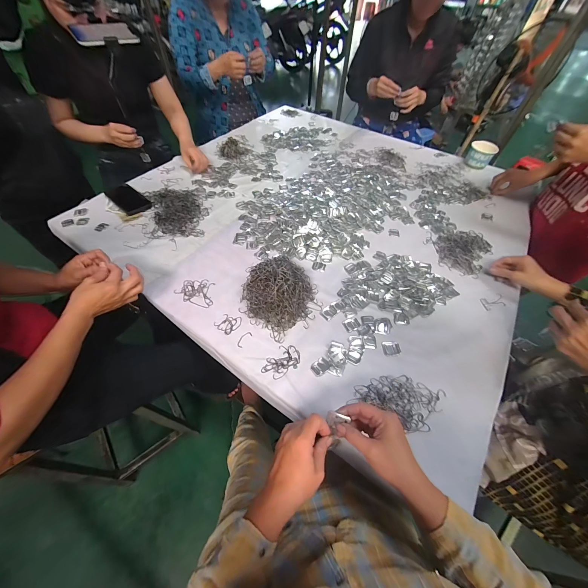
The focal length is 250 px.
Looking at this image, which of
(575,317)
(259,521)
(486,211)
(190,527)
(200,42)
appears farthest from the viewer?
(200,42)

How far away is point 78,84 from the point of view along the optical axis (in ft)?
2.743

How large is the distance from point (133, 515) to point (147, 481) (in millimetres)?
106

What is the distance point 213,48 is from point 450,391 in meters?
1.534

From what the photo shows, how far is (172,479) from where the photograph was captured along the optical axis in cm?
100.4

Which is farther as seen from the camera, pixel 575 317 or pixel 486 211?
pixel 486 211

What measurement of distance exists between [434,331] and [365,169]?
68.2 cm

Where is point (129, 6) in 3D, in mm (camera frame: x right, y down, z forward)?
(-724, -1264, 1110)

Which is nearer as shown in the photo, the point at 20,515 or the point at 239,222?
the point at 239,222

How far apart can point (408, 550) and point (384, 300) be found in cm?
43.5

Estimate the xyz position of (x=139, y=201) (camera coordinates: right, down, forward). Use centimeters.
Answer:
(-50.4, -30.3, 82.3)

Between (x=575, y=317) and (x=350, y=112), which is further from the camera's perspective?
(x=350, y=112)

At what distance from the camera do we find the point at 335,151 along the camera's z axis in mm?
1056

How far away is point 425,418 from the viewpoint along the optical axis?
1.521 ft

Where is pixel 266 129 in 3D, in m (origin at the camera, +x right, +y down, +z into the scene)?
(-0.125, -0.749, 1.153)

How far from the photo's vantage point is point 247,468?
62.5 centimetres

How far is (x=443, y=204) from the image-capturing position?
2.830 feet

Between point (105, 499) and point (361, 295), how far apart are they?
1199 mm

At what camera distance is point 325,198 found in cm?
77.9

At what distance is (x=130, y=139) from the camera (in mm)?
867

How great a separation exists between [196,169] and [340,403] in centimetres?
89.5

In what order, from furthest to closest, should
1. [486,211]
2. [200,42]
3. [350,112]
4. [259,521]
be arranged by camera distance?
[350,112], [200,42], [486,211], [259,521]

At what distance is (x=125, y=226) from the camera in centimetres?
75.7
